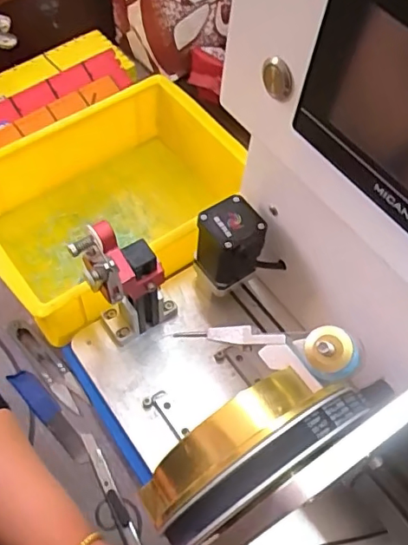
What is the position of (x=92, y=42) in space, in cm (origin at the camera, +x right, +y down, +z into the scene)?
(-14.4, -29.1, 67.4)

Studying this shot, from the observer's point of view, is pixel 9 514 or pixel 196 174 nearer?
pixel 9 514

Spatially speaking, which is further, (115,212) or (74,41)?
(74,41)

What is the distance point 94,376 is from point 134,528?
12.5cm

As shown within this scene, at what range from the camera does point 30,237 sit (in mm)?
523

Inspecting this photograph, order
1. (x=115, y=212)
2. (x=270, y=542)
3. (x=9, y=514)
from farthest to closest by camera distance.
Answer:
(x=115, y=212) → (x=270, y=542) → (x=9, y=514)

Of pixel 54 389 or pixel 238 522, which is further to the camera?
pixel 54 389

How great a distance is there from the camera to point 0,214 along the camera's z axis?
0.528 metres

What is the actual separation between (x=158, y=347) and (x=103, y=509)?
0.138 metres

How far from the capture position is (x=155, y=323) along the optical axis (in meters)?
0.454

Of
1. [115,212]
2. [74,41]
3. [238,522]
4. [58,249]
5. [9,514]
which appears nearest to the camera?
[238,522]

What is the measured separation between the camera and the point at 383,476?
11.68 inches

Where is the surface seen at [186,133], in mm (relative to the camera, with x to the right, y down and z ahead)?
(-20, -147, 562)

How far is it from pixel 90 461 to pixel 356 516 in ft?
0.680

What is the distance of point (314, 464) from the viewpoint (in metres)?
0.208

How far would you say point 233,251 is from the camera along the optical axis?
0.393m

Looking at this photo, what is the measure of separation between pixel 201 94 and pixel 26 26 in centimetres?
31.0

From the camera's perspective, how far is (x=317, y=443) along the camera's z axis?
8.45 inches

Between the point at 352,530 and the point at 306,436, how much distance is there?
199mm

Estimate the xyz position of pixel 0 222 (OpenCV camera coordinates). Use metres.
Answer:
(-0.214, -0.052, 0.532)

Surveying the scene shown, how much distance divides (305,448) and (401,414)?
0.144 feet

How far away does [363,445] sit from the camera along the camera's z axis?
0.212m

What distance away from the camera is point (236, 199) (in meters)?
0.417
